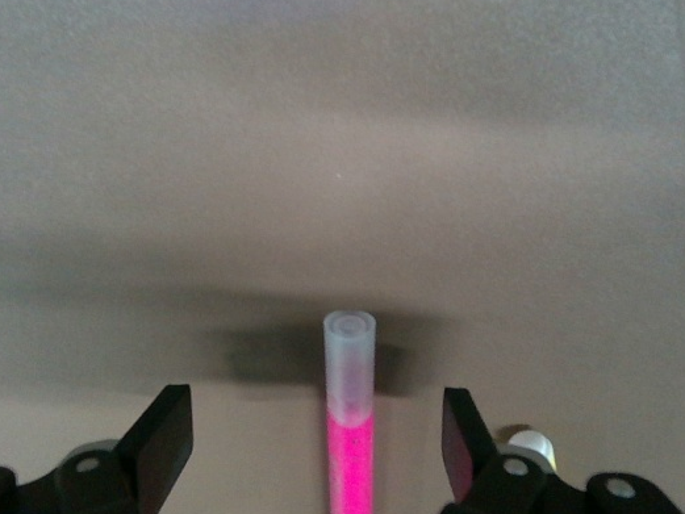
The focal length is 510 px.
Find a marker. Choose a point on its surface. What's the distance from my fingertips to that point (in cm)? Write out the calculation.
Where the fingertips would meet: pixel (316, 425), depth ≈ 16.4 cm
Marker: pixel (349, 329), depth ≈ 15.6 cm
Forward = object depth - fingertip depth = 15.6 - 16.4 = -0.8 cm
Right of the fingertips ≈ 1.1 cm
Down from the fingertips ≈ -3.3 cm
Total distance = √(forward² + right² + down²) = √((-0.8)² + 1.1² + (-3.3)²) = 3.6 cm
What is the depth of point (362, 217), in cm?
14.2
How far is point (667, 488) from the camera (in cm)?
19.2
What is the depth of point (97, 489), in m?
0.10
